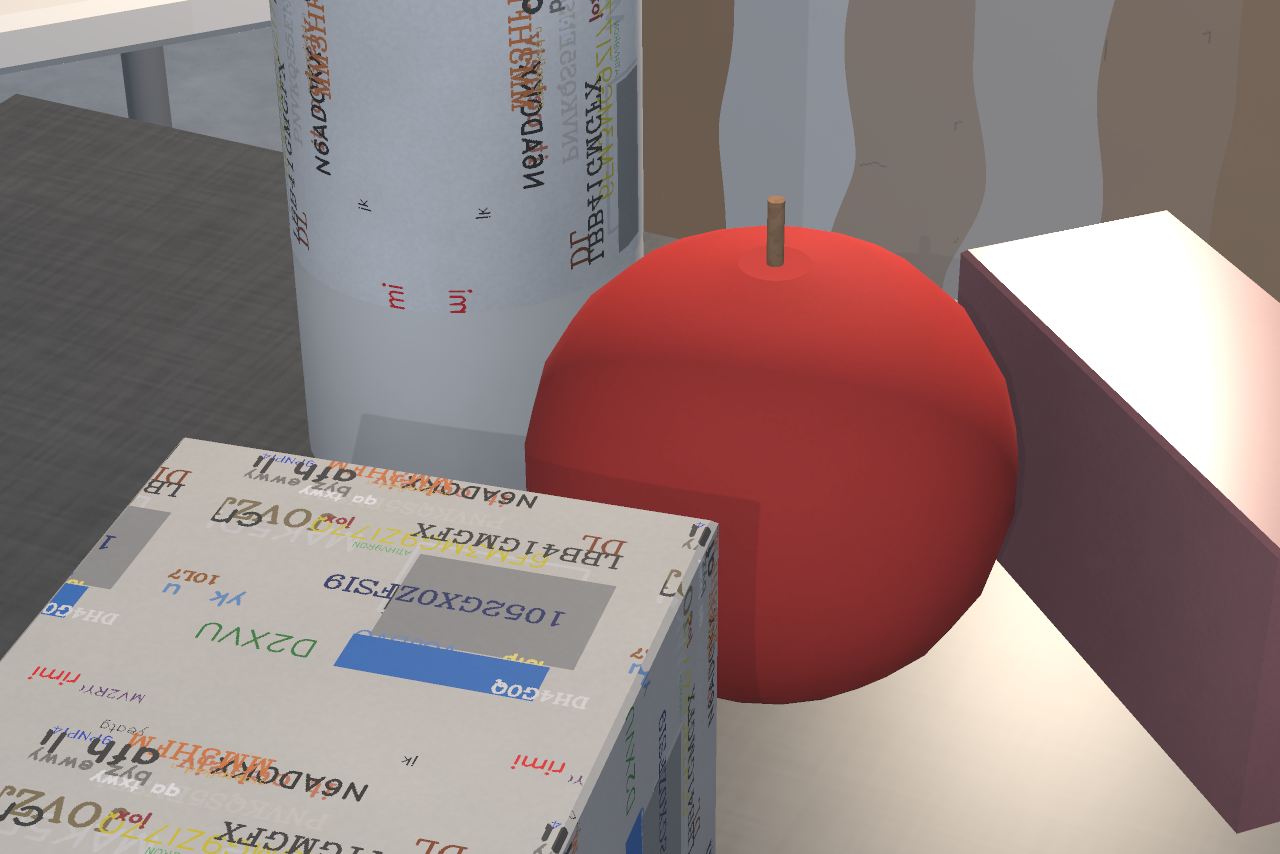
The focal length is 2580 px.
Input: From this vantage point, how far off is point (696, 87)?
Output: around 775 mm
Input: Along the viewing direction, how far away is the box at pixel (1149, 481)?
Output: around 369 mm
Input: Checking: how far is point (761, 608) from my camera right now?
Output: around 357 mm
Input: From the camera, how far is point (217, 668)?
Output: around 284 mm
